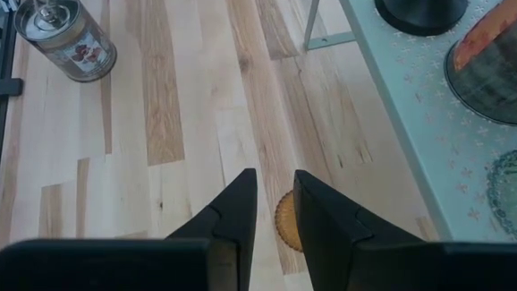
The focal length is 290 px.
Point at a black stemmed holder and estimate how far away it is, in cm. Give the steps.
Location: (421, 1)
Edges: (375, 2), (467, 2)
Apparent size = 467 − 375 = 92 px
Actual size ≈ 6.8 cm
Depth = focal length × actual size / apparent size = 290 × 6.8 / 92 = 21.4 cm
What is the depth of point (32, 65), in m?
0.413
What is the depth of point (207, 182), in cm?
34.1
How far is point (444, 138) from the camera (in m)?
0.191
